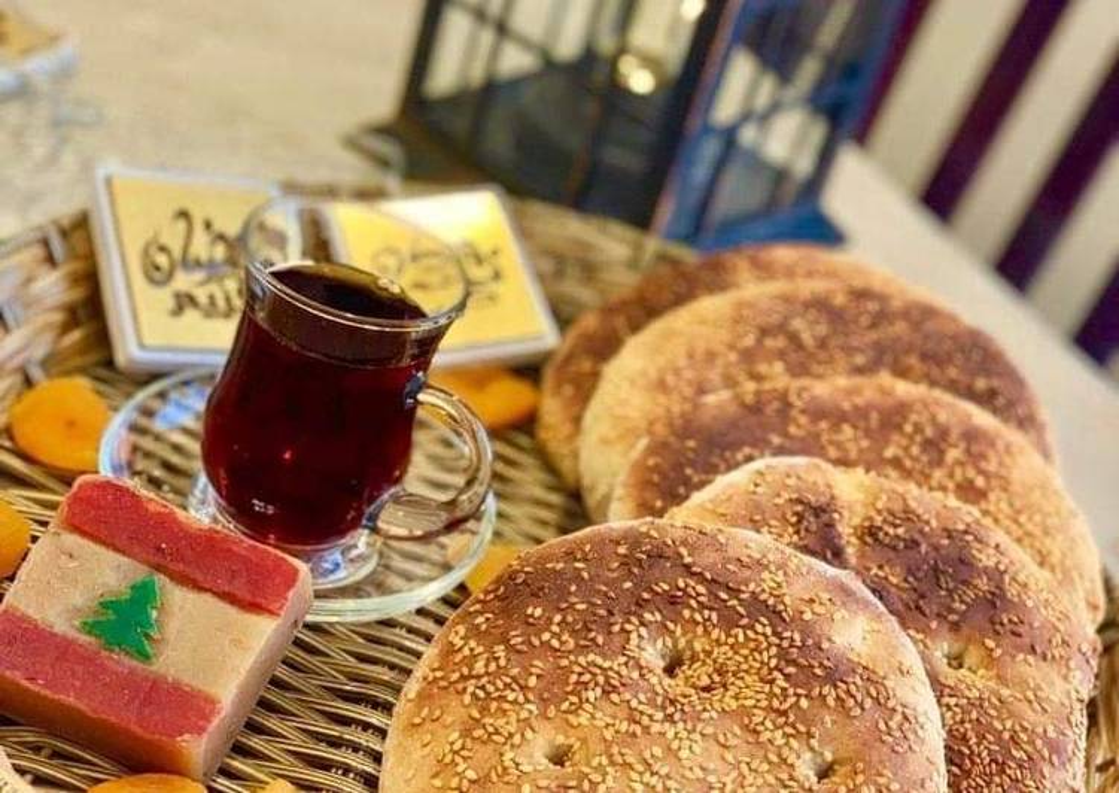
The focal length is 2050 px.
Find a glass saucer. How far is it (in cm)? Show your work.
Location: (400, 562)
Edges: (111, 422), (471, 565)
Apparent size = √((471 - 111)² + (565 - 422)²) = 387 px
Real size ≈ 10.5 cm
Depth = focal length · real size / apparent size = 2050 · 10.5 / 387 = 55.6 cm
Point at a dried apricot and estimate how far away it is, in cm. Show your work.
Location: (492, 394)
Edges: (432, 374), (535, 409)
Apparent size = √((535 - 432)² + (409 - 374)²) = 109 px
Real size ≈ 3.3 cm
Depth = focal length · real size / apparent size = 2050 · 3.3 / 109 = 62.1 cm
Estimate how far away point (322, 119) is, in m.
0.80
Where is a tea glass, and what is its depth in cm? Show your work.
Location: (333, 400)
Edges: (333, 203), (333, 585)
Apparent size = 585 - 203 = 382 px
Real size ≈ 9.6 cm
Depth = focal length · real size / apparent size = 2050 · 9.6 / 382 = 51.5 cm
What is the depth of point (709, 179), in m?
0.69
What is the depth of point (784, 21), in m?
0.66
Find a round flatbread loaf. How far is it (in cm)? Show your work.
Location: (878, 447)
Edges: (654, 430), (1075, 506)
Apparent size = √((1075 - 654)² + (506 - 430)²) = 428 px
Real size ≈ 11.8 cm
Depth = focal length · real size / apparent size = 2050 · 11.8 / 428 = 56.5 cm
